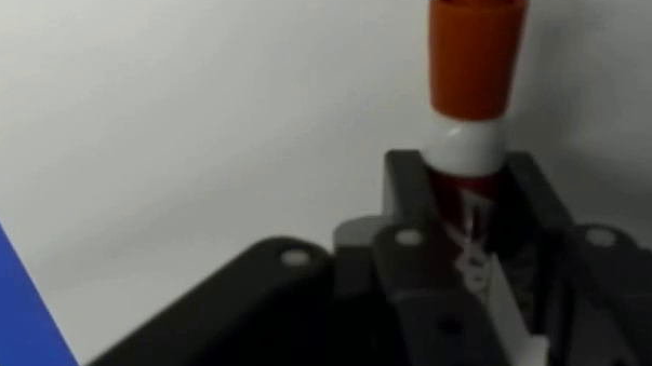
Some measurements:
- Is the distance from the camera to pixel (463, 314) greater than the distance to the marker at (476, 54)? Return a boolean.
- False
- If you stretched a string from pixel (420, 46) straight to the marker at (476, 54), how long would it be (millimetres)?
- Straight line: 38 mm.
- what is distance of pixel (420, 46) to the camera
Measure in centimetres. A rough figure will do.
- 18 cm or so.
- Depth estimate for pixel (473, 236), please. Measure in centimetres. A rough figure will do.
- Maybe 16 cm.
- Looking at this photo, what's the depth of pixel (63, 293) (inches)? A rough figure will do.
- Close to 9 in.
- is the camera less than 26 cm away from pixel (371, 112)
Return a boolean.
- True
